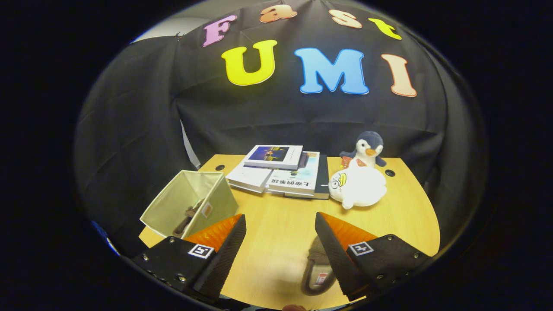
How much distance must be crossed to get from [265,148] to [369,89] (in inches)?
23.25

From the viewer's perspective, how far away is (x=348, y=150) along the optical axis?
679 mm

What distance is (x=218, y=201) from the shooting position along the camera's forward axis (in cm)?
32.6

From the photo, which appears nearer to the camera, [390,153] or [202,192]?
[202,192]

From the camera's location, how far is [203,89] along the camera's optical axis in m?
0.61

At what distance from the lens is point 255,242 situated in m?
0.32

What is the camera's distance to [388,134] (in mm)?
557

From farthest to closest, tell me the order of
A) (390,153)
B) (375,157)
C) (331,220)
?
(390,153)
(375,157)
(331,220)

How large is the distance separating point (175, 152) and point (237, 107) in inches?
22.26

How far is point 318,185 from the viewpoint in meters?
0.46

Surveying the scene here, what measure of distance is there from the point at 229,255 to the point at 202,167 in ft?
2.54

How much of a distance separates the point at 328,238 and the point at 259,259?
302 millimetres

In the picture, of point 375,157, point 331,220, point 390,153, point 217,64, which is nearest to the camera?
point 331,220

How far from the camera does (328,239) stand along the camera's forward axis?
95 millimetres

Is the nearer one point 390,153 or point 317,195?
point 317,195

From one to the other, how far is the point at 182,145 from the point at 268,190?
2.466 feet

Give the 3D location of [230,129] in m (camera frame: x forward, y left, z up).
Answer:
(0.747, 0.289, 0.181)

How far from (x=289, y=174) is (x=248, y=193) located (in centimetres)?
18.5

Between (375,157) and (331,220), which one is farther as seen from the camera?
(375,157)

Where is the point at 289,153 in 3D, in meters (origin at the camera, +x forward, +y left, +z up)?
(0.564, -0.035, 0.020)

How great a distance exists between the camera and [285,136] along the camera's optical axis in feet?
2.34

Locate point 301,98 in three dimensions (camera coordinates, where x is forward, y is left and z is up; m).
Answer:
(0.585, -0.096, 0.310)

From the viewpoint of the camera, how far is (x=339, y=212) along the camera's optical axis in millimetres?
388
